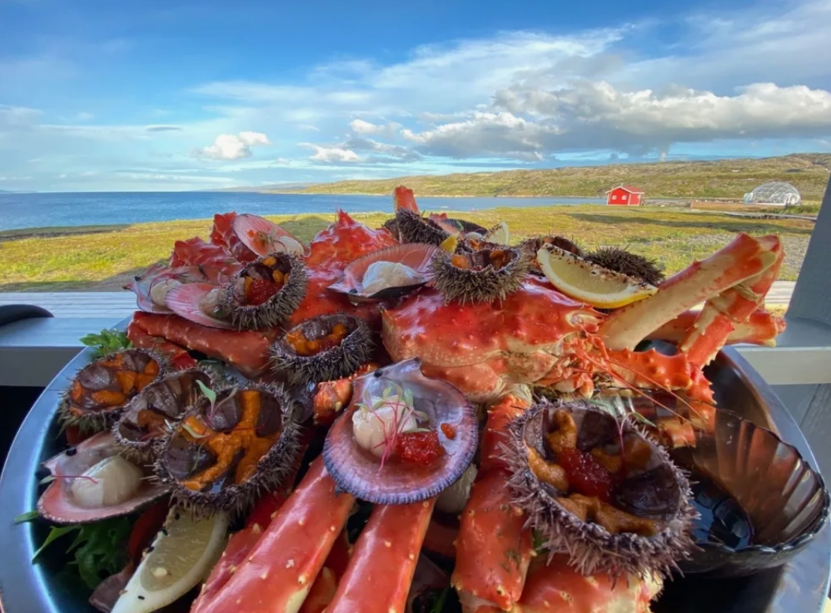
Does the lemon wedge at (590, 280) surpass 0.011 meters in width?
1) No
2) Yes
2)
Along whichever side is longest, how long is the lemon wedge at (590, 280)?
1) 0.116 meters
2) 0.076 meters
2)
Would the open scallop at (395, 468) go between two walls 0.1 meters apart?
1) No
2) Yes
2)
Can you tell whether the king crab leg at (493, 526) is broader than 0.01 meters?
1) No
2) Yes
2)
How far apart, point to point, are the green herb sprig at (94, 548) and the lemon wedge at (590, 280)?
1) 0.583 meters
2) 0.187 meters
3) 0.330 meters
3)
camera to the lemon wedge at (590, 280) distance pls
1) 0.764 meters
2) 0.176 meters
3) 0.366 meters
3)
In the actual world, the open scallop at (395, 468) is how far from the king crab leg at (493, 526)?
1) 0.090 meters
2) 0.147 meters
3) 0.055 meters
3)
